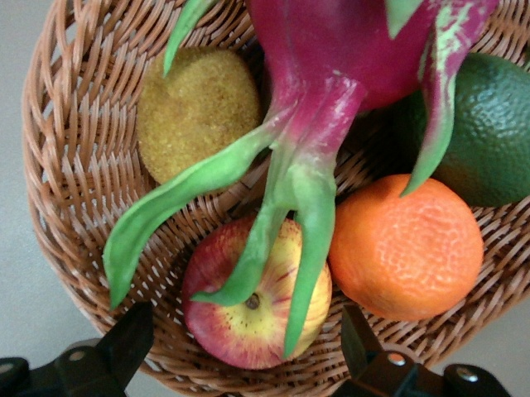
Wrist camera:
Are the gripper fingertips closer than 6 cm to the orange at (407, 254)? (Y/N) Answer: N
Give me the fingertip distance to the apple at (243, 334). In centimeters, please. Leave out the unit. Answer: 2.4
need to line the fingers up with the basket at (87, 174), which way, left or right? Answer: left
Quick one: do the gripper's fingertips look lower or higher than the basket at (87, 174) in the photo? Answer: lower
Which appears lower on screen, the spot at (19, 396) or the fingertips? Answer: the spot at (19, 396)
